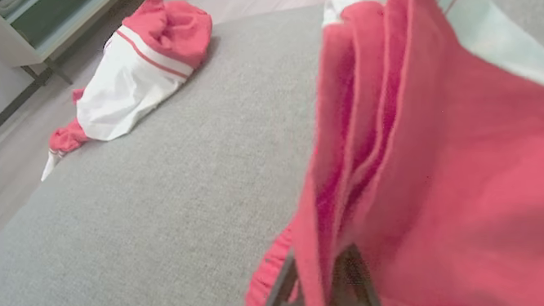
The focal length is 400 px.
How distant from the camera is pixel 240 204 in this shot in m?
0.243

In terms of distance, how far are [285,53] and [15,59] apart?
82.94 inches

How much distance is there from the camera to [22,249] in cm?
36.9

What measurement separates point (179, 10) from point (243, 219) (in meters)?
0.331

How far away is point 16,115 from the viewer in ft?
7.149

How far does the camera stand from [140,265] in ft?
0.843

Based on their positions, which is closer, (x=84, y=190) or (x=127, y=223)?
(x=127, y=223)

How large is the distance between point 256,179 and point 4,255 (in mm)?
281

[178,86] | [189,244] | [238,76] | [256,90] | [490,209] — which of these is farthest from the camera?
[178,86]

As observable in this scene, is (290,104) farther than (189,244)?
Yes

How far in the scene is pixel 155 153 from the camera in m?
0.348

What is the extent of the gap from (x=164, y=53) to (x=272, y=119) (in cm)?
16.0

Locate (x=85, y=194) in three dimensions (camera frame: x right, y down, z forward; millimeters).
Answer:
(-160, 37, 366)

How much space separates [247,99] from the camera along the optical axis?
0.330m

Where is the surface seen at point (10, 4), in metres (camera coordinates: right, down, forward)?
(-1.135, -0.637, 1.981)

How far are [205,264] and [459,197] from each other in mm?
146

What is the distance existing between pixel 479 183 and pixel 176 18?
409 mm

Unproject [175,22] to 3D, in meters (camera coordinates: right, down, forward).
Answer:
(-0.101, -0.137, 0.470)

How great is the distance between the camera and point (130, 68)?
415mm

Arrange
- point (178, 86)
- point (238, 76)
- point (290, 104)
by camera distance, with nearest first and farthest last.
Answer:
point (290, 104), point (238, 76), point (178, 86)

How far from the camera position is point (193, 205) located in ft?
0.880

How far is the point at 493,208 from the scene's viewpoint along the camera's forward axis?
0.411 ft

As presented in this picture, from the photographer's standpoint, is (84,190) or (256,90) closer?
(256,90)
